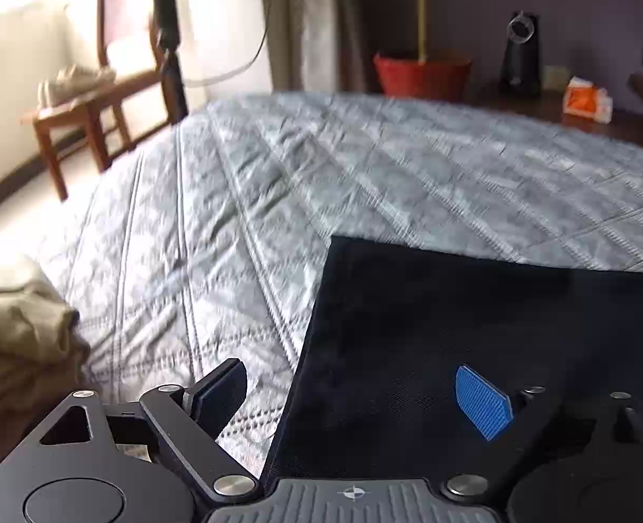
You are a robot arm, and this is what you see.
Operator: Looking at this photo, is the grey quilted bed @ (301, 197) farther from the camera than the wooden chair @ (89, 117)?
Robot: No.
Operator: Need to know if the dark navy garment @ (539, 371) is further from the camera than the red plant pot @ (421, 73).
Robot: No.
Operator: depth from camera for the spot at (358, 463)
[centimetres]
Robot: 14.2cm.
